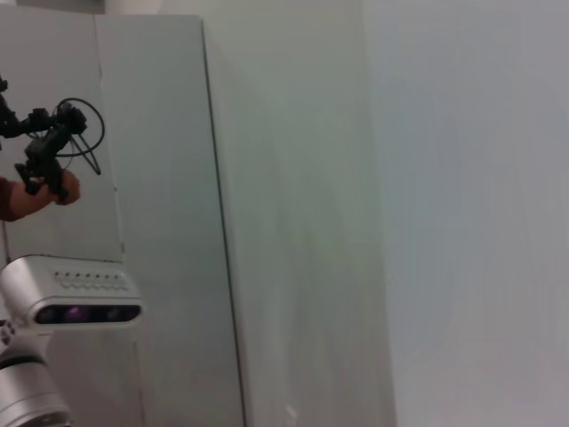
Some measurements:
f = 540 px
<question>How far does the camera sit from pixel column 153, row 127 (m)? A rough figure will do. Leave out the unit.</question>
<answer>2.0</answer>
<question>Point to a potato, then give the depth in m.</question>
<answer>not in the image</answer>
